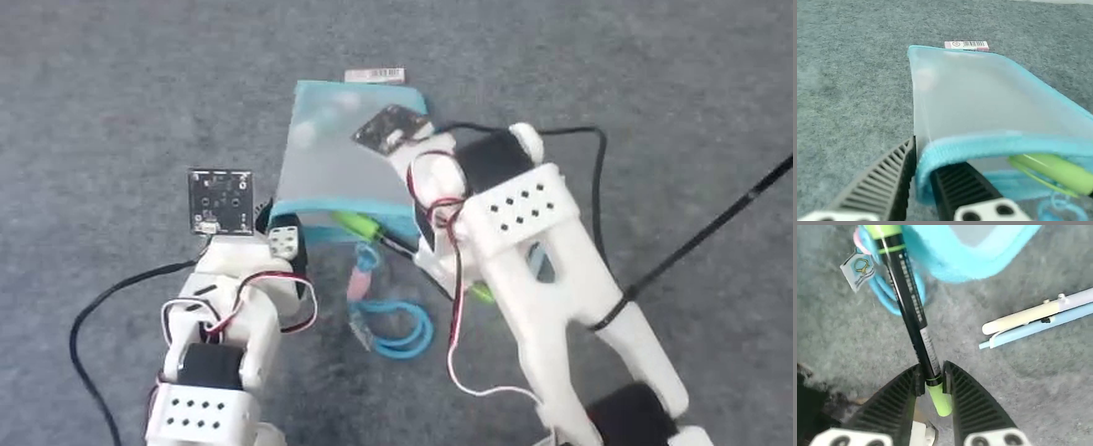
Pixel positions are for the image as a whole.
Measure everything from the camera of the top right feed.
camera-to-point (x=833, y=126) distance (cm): 20
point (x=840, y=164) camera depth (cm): 18
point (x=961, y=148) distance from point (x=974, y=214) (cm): 3
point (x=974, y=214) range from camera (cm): 7
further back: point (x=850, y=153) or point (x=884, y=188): point (x=850, y=153)
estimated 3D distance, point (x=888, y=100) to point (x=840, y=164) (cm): 8
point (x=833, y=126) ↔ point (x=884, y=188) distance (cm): 14
